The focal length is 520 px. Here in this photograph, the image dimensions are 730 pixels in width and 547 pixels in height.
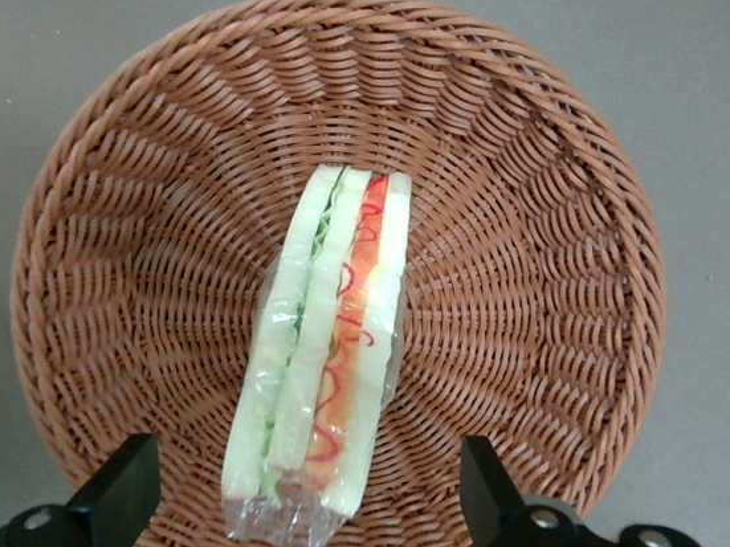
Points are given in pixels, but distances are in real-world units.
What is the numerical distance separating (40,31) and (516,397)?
313 mm

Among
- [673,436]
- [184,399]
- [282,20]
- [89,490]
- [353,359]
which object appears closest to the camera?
[89,490]

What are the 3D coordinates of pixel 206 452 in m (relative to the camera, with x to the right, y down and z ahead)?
(-0.089, 0.100, 0.282)

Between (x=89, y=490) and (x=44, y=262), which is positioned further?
(x=44, y=262)

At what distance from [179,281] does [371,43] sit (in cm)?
15.0

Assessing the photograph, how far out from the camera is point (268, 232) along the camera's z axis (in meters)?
0.261

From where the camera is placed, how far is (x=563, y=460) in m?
0.250

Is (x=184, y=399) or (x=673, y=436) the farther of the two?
(x=673, y=436)

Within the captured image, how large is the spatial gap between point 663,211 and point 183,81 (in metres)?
0.253

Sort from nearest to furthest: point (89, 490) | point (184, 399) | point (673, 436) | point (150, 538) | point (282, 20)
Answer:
point (89, 490), point (282, 20), point (150, 538), point (184, 399), point (673, 436)

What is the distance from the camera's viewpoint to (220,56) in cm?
21.4

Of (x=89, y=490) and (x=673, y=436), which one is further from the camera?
(x=673, y=436)

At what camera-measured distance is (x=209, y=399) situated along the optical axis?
0.906 ft

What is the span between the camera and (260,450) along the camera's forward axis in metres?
0.163

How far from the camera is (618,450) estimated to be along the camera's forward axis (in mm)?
238

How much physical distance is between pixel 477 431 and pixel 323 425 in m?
0.141

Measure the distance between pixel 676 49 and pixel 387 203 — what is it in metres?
0.179

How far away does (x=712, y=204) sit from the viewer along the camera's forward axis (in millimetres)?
283

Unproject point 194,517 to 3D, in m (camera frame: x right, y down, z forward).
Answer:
(-0.089, 0.127, 0.262)

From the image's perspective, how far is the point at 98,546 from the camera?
0.110 meters

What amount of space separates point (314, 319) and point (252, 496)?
6.3 centimetres

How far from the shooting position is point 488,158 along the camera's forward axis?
261 millimetres

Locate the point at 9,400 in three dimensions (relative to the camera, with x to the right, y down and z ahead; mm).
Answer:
(-203, 73, 286)
